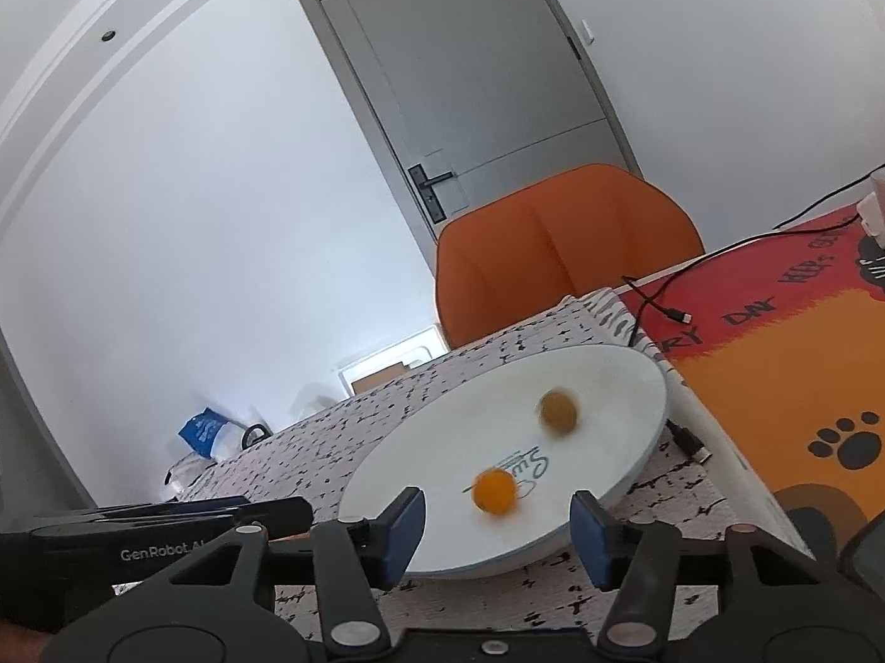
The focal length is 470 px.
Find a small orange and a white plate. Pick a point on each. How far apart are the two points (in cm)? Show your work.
Small orange: pixel (493, 492), depth: about 25.1 cm
White plate: pixel (486, 423), depth: about 33.9 cm
Offset across the image: about 3.1 cm
Depth offset = 33.9 - 25.1 = 8.8 cm
Straight-line distance = sqrt(offset across the image^2 + depth offset^2) = sqrt(3.1^2 + 8.8^2) = 9.3 cm
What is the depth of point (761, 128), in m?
0.749
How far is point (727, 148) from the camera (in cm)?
93.0
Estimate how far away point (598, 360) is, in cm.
30.4
